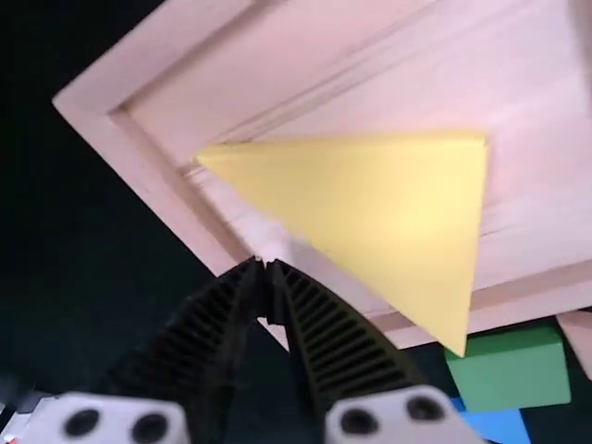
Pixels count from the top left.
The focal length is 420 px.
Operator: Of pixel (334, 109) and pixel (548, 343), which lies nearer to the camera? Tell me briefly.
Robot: Of pixel (334, 109) and pixel (548, 343), nearest the camera position is pixel (334, 109).
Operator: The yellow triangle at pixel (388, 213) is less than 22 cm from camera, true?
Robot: Yes.
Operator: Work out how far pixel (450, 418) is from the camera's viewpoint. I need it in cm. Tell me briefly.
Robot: The distance between the lens and pixel (450, 418) is 7.4 cm.
